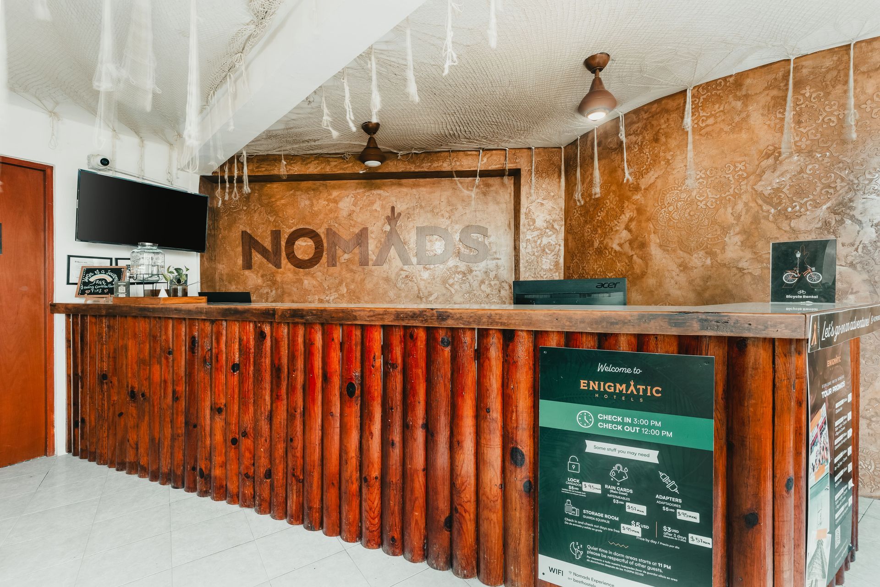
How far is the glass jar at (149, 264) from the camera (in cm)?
332.4
